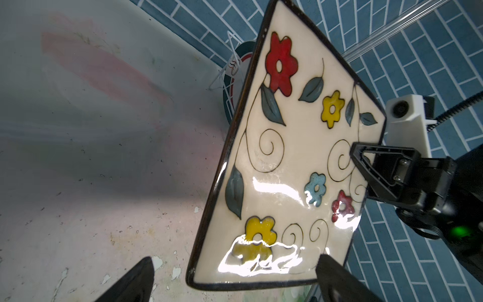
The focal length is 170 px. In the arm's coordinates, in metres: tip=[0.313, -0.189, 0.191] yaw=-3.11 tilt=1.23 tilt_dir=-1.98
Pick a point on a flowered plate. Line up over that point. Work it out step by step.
Flowered plate: pixel (282, 213)
Spot straight below the gripper: (198, 260)
Error right in the picture ≈ 0.063 m
Error up in the picture ≈ 0.036 m
Picture right, in the arm's axes = (cos(yaw), sin(yaw)) = (cos(-3.11), sin(-3.11)) = (-1.000, -0.032)
Picture up, in the arm's axes = (-sin(yaw), cos(yaw)) = (0.032, -1.000)
Move = error right · picture right + error up · picture up = 0.063 · (-1.000, -0.032) + 0.036 · (0.032, -1.000) = (-0.062, -0.038) m
Target = tip + move = (0.313, -0.189) + (-0.062, -0.038) = (0.251, -0.227) m
Distance to move = √((-0.062)² + (-0.038)²) = 0.073 m
Lined up before moving (within 0.02 m)? 0.073 ≥ 0.02, so no
